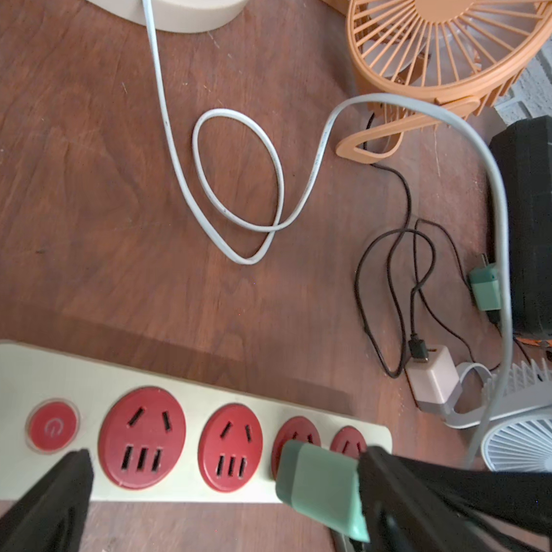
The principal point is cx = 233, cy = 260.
<question>Tell me the x, y, z offset in mm from the gripper's fingertips to the cream power strip, along camera axes x right, y up, z forward.</question>
<answer>(-72, 18, 13)</answer>
<question>hey, could you tell me where the green plug is compared to the gripper's fingertips? i'd like x, y, z in mm, with the camera's axes being x right, y up, z forward.</question>
<answer>(43, -41, 57)</answer>
